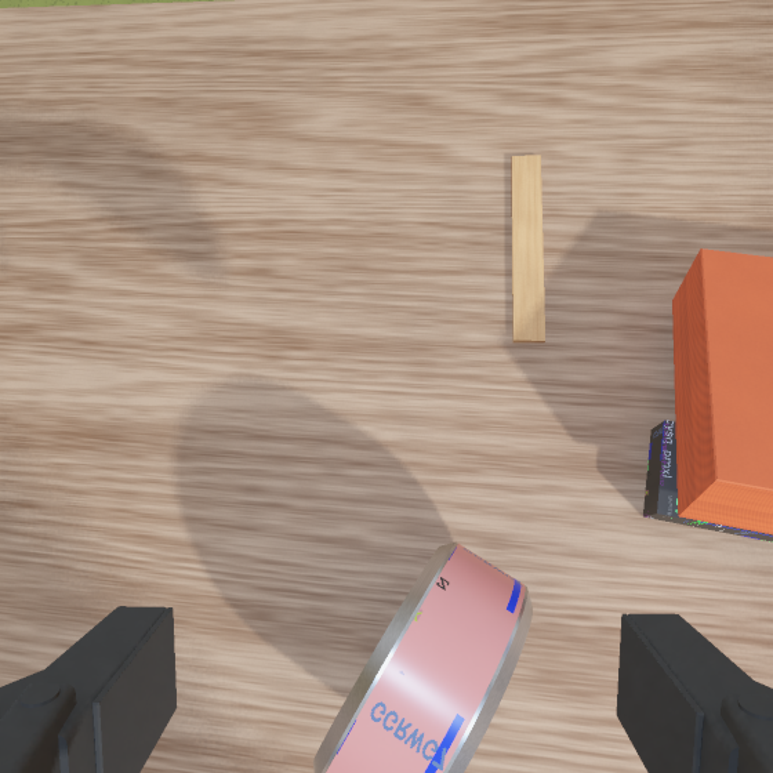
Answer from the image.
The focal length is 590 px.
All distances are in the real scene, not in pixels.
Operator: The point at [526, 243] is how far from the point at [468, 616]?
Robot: about 0.177 metres
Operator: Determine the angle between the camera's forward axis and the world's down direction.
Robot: about 18°
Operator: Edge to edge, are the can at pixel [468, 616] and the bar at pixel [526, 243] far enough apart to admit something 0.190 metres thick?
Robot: no
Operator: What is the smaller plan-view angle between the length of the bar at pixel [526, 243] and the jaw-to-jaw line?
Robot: about 88°
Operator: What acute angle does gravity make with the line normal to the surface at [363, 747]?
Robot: about 22°
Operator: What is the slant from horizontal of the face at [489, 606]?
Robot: about 48°
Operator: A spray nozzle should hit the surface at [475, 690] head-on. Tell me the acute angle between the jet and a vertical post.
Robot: about 15°
